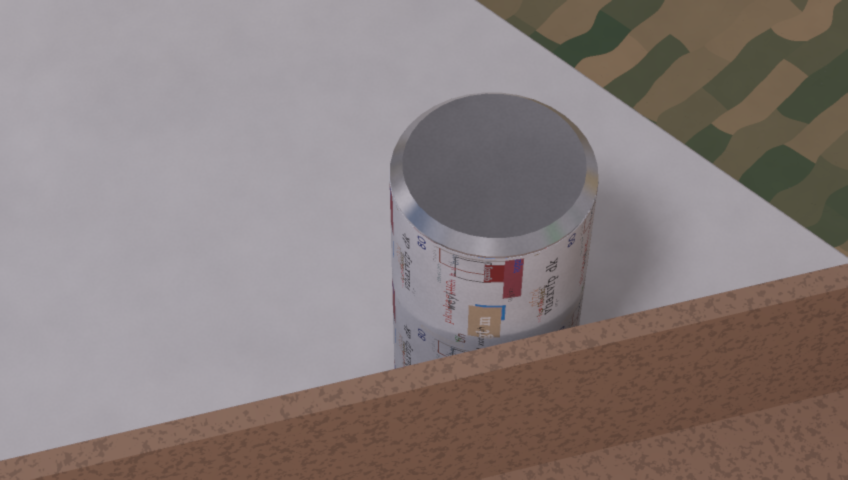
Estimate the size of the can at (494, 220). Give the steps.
True size ≈ 8.2 cm
Edge pixels: (491, 93), (498, 344)
Apparent size = √((498 - 491)² + (344 - 93)²) = 251 px
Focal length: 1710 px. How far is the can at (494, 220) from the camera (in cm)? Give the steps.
Distance = focal length · true size / apparent size = 1710 · 8.2 / 251 = 55.9 cm
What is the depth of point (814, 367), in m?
0.607
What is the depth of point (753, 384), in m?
0.605
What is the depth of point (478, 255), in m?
0.522
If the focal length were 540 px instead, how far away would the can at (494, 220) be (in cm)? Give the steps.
Distance = focal length · true size / apparent size = 540 · 8.2 / 251 = 17.6 cm
